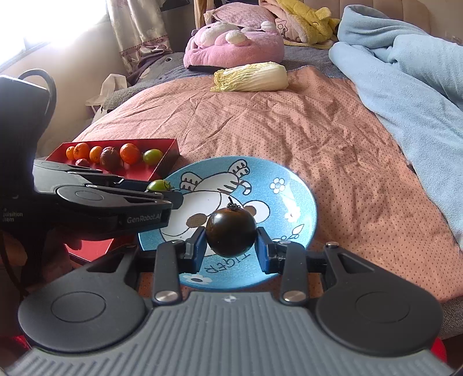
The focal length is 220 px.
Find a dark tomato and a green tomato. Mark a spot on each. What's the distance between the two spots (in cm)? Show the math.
Dark tomato: pixel (230, 227), depth ≈ 12.7 cm
Green tomato: pixel (152, 157), depth ≈ 33.9 cm
Difference across the image ≈ 14.6 cm
Depth difference = 33.9 - 12.7 = 21.2 cm
Distance = √(difference across the image² + depth difference²) = √(14.6² + 21.2²) = 25.7 cm
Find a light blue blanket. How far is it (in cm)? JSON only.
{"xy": [381, 71], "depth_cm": 33.7}
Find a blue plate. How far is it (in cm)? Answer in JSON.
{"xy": [272, 192], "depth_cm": 28.4}
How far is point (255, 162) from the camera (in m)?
0.31
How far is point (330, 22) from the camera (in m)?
0.91
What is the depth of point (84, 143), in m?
0.38
